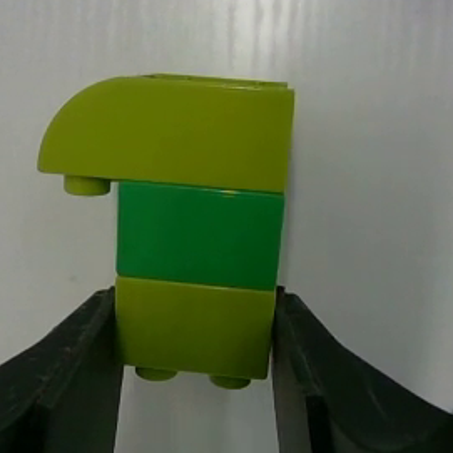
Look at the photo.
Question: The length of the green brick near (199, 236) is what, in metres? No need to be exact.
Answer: Around 0.03 m, longest side.

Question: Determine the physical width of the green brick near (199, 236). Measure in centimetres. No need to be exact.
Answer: My estimate is 2 cm.

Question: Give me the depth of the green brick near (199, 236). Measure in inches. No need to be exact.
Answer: Close to 5 in.

